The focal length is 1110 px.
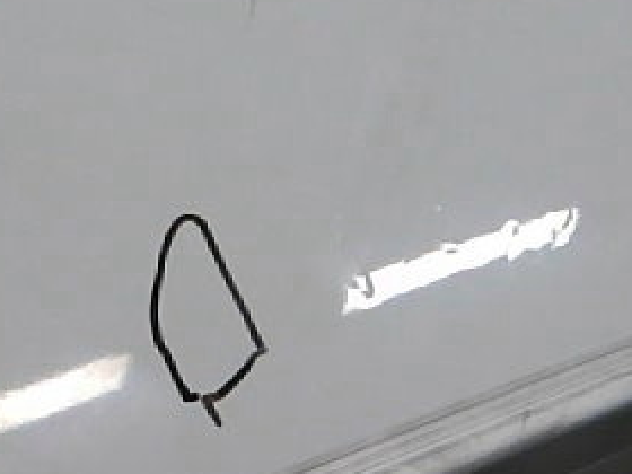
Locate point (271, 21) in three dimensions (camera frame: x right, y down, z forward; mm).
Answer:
(-13, -61, 317)

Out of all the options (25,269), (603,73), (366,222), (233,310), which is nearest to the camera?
(25,269)

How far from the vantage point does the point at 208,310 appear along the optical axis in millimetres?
288

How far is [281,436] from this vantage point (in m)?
0.290

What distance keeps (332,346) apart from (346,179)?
4.9 cm

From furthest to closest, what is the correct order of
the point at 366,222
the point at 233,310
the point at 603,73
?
the point at 603,73 > the point at 366,222 > the point at 233,310

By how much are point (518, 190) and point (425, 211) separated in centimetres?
3.6

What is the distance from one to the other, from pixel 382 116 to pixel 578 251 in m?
0.079

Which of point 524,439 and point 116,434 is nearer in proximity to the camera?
point 116,434

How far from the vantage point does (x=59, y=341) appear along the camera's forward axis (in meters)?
0.266

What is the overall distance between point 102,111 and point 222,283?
0.054 metres

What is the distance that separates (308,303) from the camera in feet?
0.996

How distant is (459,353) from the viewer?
1.065 ft

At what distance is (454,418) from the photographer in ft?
1.041

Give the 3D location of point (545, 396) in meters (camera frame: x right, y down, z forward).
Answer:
(0.068, 0.047, 0.333)

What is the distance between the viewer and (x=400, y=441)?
30.7 cm

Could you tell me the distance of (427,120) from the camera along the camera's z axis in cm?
33.8

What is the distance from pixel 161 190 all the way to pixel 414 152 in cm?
8.3

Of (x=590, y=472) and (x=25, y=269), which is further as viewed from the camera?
(x=590, y=472)

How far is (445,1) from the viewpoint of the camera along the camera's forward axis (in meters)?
0.350

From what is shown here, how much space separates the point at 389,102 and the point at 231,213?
0.065 metres

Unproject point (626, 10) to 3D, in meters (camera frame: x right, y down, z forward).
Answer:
(0.105, -0.076, 0.388)

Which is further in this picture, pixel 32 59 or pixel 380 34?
pixel 380 34
